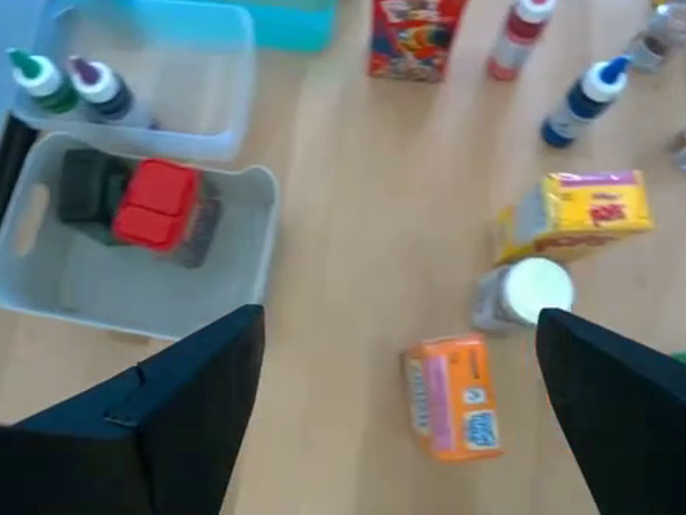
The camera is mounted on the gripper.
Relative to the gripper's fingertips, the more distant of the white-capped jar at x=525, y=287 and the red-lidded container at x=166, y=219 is the red-lidded container.
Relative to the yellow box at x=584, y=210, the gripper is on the left.
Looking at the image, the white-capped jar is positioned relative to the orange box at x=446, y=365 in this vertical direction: up.
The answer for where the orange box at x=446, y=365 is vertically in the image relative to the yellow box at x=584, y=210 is down.
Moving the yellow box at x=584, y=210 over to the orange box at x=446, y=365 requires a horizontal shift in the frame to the left.
